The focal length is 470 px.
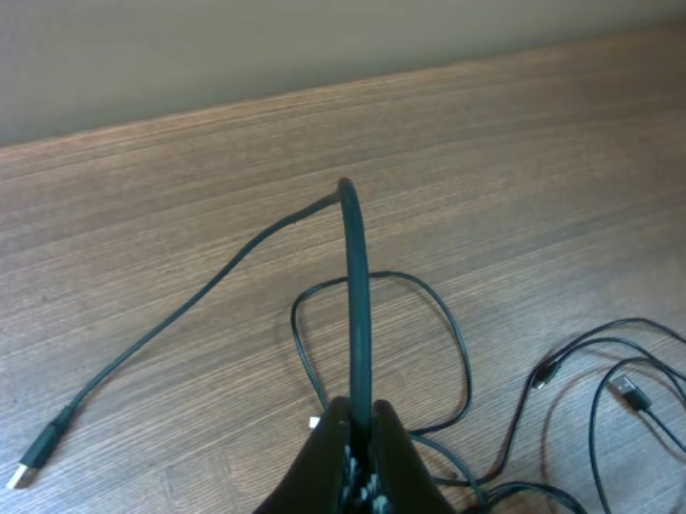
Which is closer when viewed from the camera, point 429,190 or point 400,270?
point 400,270

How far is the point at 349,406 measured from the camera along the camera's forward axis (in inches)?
3.42

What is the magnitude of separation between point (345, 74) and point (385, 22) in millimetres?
66

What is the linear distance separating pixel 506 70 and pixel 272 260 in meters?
0.357

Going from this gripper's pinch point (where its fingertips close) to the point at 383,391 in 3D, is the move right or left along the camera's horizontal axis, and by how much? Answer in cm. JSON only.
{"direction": "right", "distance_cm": 2.7}

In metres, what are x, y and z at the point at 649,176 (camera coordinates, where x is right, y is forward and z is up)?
(0.330, 0.480, 0.087)

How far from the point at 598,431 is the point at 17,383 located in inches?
16.33

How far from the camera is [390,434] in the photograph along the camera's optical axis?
75 millimetres

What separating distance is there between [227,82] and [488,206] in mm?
267

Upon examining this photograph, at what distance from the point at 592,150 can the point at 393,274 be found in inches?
11.03

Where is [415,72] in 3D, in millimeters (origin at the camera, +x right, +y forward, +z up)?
(78, 494, 199)

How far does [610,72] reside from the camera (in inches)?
21.59

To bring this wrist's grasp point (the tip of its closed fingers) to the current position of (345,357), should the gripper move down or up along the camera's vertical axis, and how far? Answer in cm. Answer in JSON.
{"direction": "down", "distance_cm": 4.1}

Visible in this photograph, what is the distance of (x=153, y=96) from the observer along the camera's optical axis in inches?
16.36

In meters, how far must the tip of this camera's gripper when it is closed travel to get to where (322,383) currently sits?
0.248

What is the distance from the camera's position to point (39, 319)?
32.9 centimetres

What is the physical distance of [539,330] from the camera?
0.379 meters

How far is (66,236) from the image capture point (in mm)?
358

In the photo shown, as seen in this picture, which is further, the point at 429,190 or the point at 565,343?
the point at 429,190

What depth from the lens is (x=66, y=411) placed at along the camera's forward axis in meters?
0.304

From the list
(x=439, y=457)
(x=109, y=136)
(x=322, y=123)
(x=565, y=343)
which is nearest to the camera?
(x=439, y=457)

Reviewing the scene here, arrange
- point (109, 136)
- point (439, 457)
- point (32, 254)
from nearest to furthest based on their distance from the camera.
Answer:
point (439, 457) < point (32, 254) < point (109, 136)

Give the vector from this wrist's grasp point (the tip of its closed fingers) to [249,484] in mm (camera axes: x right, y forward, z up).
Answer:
(-64, 206, -113)

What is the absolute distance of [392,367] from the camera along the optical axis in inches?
13.69

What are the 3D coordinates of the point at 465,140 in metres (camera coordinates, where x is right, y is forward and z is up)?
(0.124, 0.462, 0.117)

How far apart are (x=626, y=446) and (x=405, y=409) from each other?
0.178m

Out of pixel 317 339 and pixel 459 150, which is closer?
pixel 317 339
